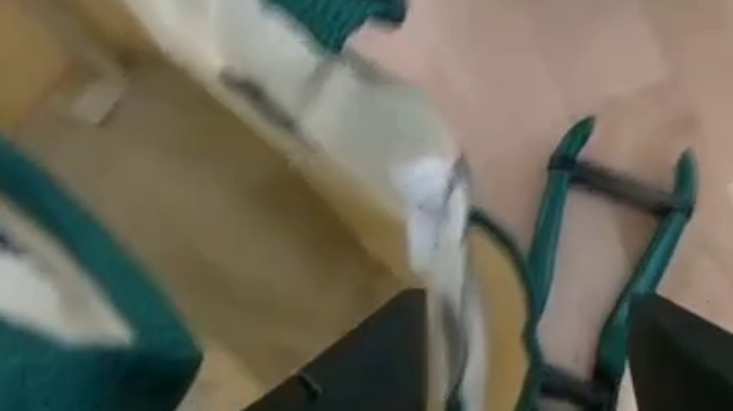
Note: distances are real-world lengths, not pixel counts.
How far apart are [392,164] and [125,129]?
7.26 inches

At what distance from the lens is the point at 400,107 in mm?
112

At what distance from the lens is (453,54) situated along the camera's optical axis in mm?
262

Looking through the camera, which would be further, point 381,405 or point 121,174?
point 121,174

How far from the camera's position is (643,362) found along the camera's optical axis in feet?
0.305

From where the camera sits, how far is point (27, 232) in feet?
0.441

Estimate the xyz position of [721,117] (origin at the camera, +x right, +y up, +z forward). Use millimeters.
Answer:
(137, 34, 239)

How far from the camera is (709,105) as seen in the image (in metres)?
0.241

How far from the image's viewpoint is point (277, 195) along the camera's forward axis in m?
0.254

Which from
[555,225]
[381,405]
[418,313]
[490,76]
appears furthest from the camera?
[490,76]

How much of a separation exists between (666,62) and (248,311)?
0.185 m

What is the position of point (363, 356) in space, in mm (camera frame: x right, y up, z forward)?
(0, -18, 80)

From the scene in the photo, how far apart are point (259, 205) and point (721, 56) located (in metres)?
0.189

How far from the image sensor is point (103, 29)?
10.07 inches

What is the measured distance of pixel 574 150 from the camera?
9.37 inches

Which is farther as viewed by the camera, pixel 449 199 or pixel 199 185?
pixel 199 185

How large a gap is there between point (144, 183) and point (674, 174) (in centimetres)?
19.9

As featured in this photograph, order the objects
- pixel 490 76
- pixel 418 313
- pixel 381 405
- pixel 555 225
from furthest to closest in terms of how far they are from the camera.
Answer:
pixel 490 76
pixel 555 225
pixel 418 313
pixel 381 405

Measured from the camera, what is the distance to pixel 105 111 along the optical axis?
0.903 ft

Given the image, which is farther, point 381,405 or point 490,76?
point 490,76

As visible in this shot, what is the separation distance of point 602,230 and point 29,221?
17.7 cm

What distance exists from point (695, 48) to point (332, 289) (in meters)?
0.170

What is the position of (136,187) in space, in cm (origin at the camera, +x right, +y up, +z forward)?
(-8.4, 0.7, 26.3)
